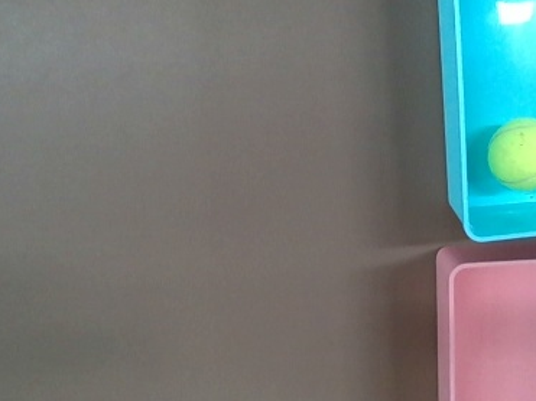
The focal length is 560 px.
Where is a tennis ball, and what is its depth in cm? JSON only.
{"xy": [528, 150], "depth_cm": 49.0}
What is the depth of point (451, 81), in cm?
44.3
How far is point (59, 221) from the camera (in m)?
0.56
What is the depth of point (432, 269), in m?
0.56
